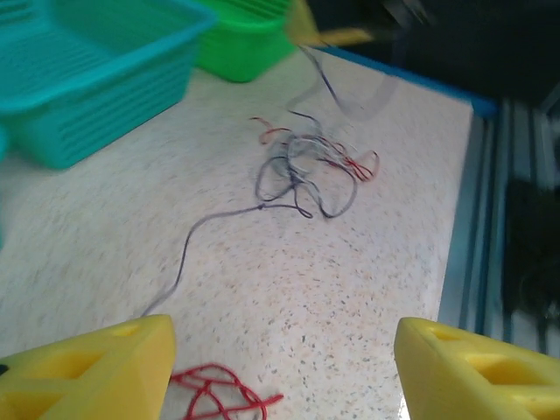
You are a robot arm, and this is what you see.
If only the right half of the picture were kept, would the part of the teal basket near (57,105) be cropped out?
Yes

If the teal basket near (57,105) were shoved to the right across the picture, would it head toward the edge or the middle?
The middle

